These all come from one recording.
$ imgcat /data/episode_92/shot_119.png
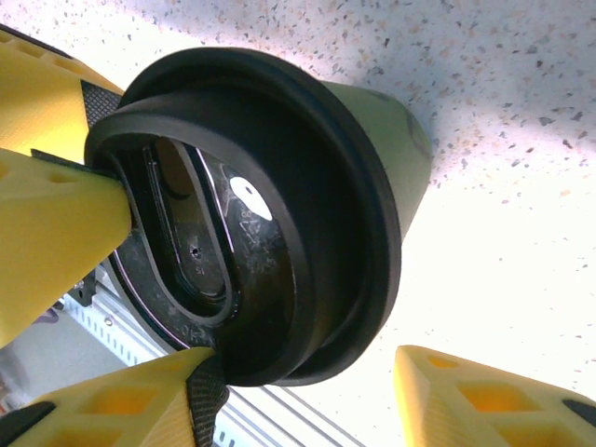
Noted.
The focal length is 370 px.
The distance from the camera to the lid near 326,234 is 6.8 centimeters.
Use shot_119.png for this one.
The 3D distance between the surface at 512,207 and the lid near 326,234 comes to 12.3 centimeters.
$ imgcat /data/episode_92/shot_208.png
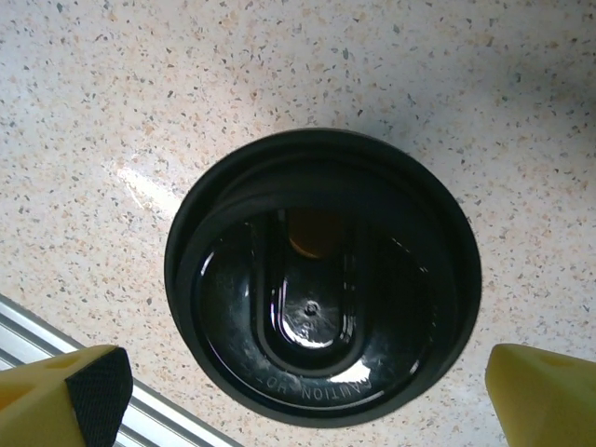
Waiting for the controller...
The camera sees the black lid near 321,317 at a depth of 9.2 centimeters.
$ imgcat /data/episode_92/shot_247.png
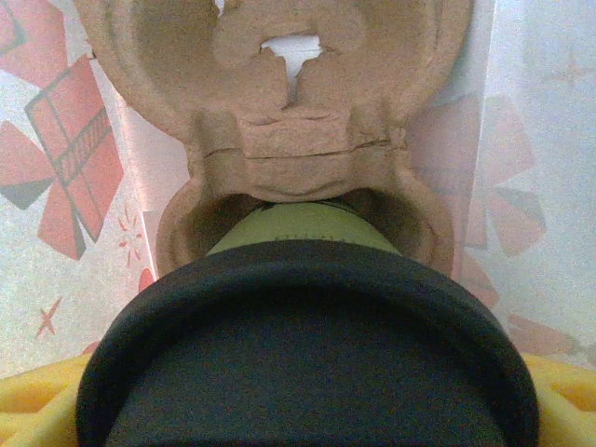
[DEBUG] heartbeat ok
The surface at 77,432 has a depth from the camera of 6.5 centimeters.
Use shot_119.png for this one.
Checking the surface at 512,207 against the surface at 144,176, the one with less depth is the surface at 144,176.
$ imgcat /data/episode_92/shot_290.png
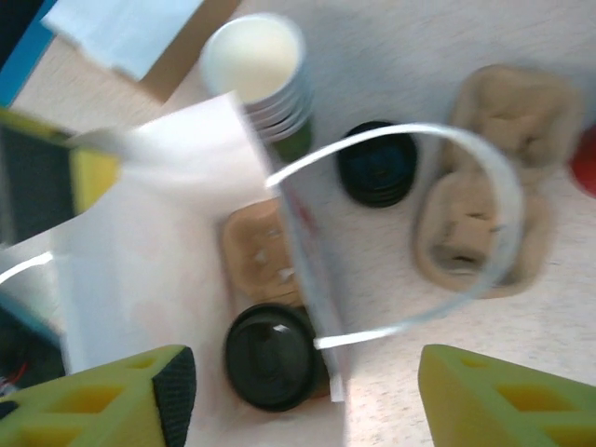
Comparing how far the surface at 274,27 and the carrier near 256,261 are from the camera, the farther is the carrier near 256,261.
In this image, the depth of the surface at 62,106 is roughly 55.8 centimeters.
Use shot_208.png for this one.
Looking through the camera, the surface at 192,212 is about 10.2 centimeters away.
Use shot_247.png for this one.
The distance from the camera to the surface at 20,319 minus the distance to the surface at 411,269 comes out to 2.4 centimeters.
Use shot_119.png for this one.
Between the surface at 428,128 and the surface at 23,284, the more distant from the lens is the surface at 428,128.
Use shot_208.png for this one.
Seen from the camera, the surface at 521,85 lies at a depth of 17.6 centimeters.
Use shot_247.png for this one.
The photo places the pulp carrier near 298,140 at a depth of 10.6 centimeters.
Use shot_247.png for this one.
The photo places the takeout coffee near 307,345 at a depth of 5.2 centimeters.
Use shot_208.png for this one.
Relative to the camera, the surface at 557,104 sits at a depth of 17.7 centimeters.
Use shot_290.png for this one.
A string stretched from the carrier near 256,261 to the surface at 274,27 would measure 24.1 centimeters.
